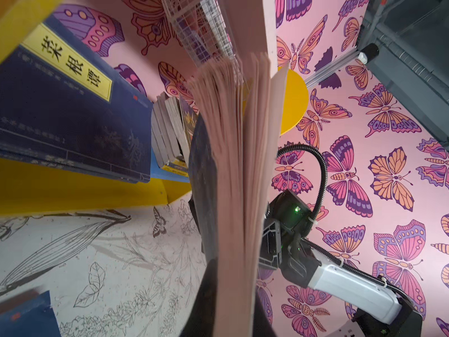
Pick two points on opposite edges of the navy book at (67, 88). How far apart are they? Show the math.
True size ≈ 13.7 cm
Edge pixels: (53, 166), (77, 38)
Apparent size = √((77 - 53)² + (166 - 38)²) = 130 px
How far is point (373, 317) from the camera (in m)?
0.374
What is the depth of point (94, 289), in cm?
31.1
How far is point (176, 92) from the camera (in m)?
0.631
